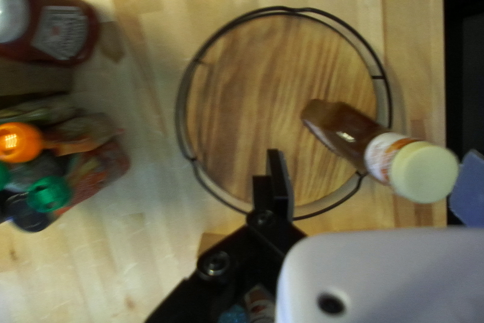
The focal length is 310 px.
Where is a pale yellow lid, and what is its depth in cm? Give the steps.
Location: (424, 168)
Endpoints: (413, 201), (432, 144)
Size in the image = √((432 - 413)² + (201 - 144)²) = 60 px
Physical size ≈ 3.4 cm
Distance from the camera = focal length · physical size / size in the image = 310 · 3.4 / 60 = 17.6 cm
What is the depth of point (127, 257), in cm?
44.1
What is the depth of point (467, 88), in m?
0.552
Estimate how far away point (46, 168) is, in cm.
27.1
